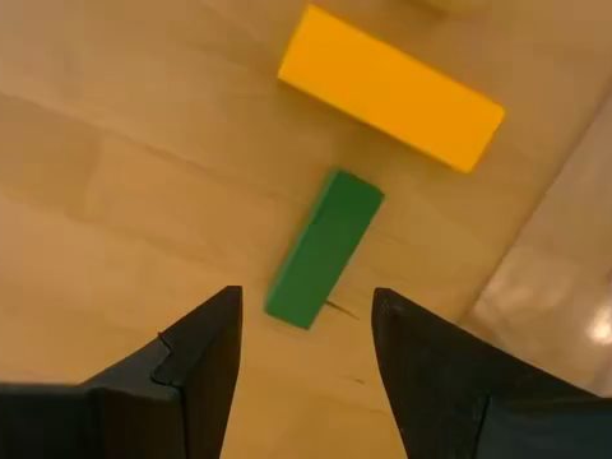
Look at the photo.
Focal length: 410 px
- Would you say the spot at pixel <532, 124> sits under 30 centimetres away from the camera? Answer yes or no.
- yes
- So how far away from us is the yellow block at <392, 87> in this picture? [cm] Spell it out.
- nineteen centimetres
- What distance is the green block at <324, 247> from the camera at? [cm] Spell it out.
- twenty centimetres
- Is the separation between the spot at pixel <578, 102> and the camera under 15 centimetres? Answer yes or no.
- no
